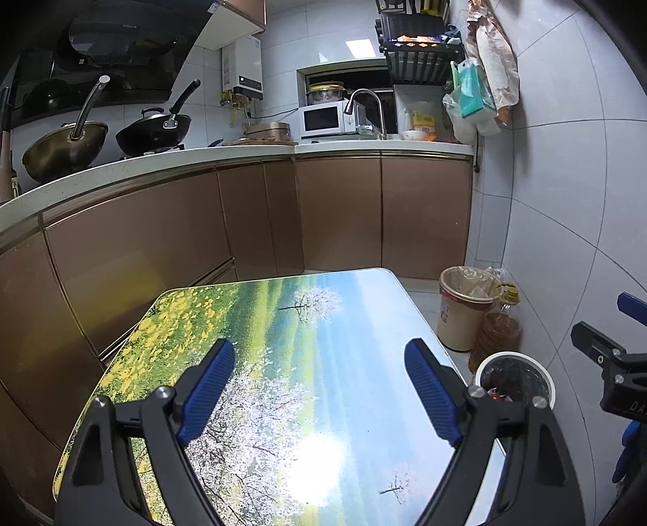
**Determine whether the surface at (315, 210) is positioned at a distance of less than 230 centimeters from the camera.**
yep

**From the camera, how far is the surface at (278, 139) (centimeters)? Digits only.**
149.1

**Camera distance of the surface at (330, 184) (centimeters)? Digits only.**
120.5

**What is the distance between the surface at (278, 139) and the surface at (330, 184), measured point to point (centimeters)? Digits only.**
62.7

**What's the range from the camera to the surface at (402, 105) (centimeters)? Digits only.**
132.1

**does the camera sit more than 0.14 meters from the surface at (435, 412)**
nope

